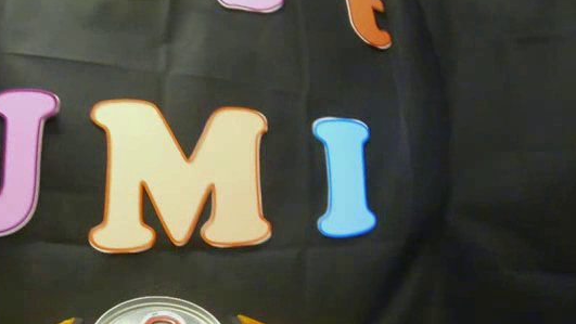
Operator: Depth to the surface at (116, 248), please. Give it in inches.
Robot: It's about 20.7 inches away.
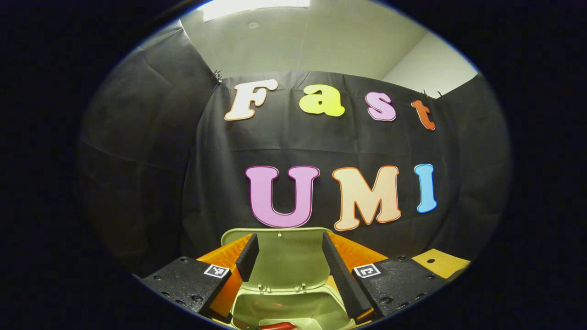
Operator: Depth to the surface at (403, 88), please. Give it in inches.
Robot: It's about 25.9 inches away.
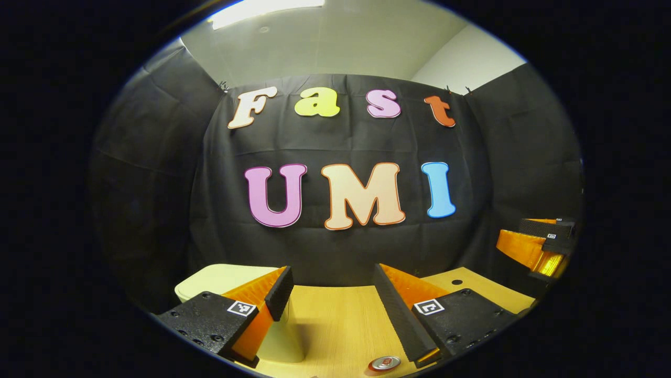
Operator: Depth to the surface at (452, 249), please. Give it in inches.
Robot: It's about 24.9 inches away.
